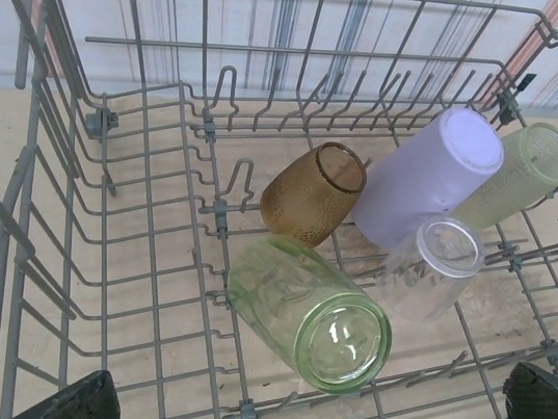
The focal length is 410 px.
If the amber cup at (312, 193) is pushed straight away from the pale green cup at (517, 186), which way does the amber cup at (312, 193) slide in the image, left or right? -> left
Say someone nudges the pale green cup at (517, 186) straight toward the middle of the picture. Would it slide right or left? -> left
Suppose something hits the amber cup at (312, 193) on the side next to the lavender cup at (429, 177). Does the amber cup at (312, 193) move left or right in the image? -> left
